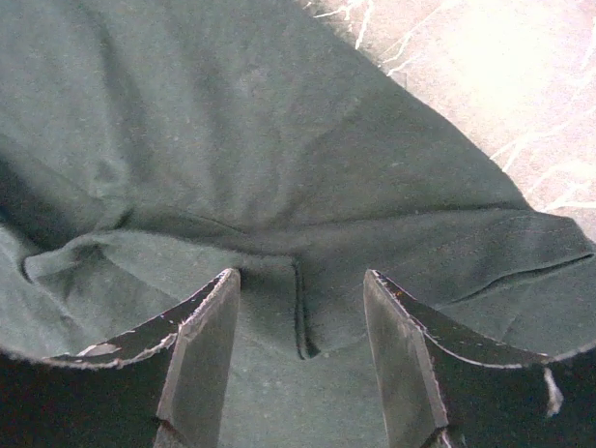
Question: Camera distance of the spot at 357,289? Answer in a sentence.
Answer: Relative to the camera, the spot at 357,289 sits at a depth of 159 millimetres.

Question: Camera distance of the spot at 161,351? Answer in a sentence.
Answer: Relative to the camera, the spot at 161,351 sits at a depth of 74 millimetres.

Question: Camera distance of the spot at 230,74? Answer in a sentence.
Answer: Relative to the camera, the spot at 230,74 sits at a depth of 159 millimetres.

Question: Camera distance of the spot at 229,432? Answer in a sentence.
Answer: Relative to the camera, the spot at 229,432 sits at a depth of 191 millimetres.

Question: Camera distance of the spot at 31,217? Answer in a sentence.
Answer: Relative to the camera, the spot at 31,217 sits at a depth of 177 millimetres.

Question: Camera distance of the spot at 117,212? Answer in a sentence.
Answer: Relative to the camera, the spot at 117,212 sits at a depth of 169 millimetres.

